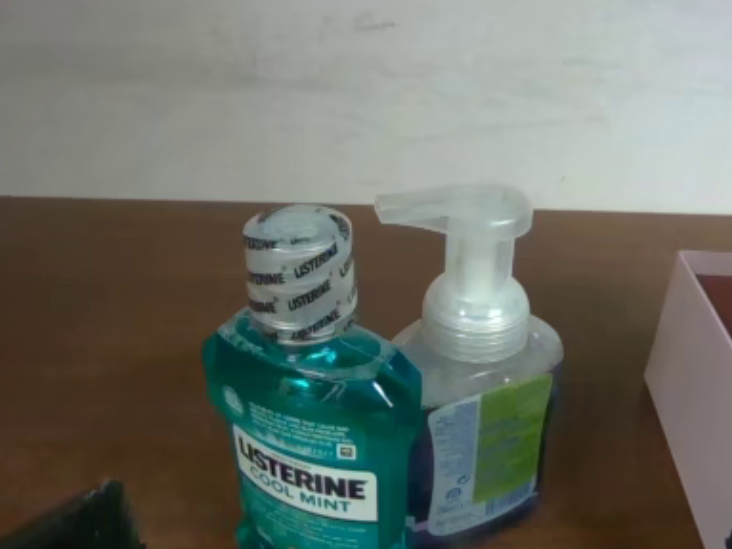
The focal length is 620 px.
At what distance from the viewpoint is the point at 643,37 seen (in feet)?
1.738

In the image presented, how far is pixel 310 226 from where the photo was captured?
0.580ft

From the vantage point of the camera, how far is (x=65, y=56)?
23.23 inches

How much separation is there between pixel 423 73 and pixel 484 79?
2.20 inches

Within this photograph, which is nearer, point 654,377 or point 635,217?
point 654,377

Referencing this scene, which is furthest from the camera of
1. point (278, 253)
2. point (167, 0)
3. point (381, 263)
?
point (167, 0)

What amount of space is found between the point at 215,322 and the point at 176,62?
0.868 ft

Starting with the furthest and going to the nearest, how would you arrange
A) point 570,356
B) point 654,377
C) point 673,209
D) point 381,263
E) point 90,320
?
point 673,209
point 381,263
point 90,320
point 570,356
point 654,377

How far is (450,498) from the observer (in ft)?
0.850

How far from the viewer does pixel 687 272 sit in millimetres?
320

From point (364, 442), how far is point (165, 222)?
0.459 meters

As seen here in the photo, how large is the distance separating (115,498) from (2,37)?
2.023ft

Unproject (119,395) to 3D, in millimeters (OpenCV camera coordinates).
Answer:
(-147, 73, 391)

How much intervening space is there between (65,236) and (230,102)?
188 mm

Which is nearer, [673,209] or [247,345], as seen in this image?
[247,345]

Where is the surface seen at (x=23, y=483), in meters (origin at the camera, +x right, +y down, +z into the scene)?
(-0.172, 0.106, 0.333)

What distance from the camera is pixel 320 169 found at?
61.8 centimetres

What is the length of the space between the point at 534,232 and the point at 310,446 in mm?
418

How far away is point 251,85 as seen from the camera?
58.6 cm

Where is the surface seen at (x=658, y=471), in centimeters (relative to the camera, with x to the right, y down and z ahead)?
(15.7, 10.6, 31.3)

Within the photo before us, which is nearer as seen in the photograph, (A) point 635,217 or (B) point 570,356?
(B) point 570,356

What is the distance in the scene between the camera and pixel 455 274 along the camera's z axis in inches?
8.91

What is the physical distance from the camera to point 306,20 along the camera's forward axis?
55.4 cm
